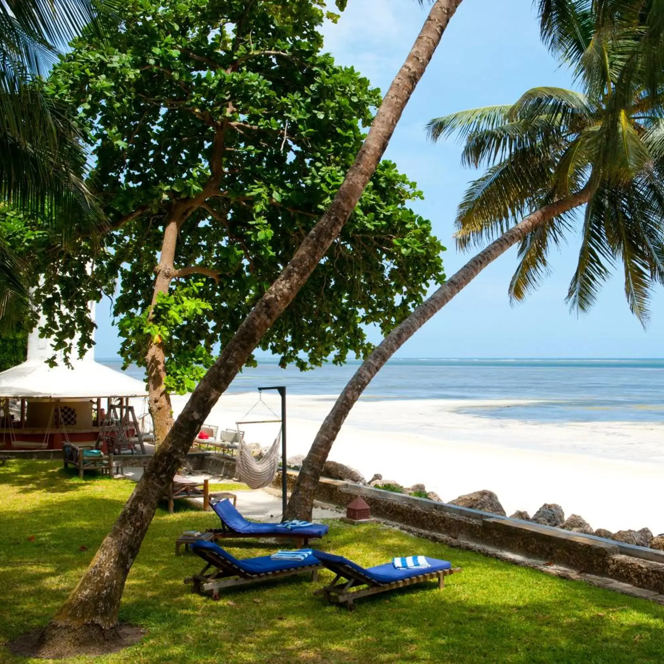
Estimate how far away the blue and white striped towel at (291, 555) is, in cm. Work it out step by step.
Endpoints: (270, 557), (312, 554)
Actual span ≈ 39.6 cm
Span in the image = sqrt((312 - 270)^2 + (557 - 554)^2) = 42 px
Focal length ≈ 740 px
Depth = focal length * actual span / span in the image = 740 * 39.6 / 42 = 697.7 cm
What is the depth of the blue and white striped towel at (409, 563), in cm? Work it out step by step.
Endpoints: (392, 563), (427, 561)
Actual span ≈ 32.0 cm
Span in the image = sqrt((427 - 392)^2 + (563 - 561)^2) = 35 px
Depth = focal length * actual span / span in the image = 740 * 32.0 / 35 = 676.6 cm
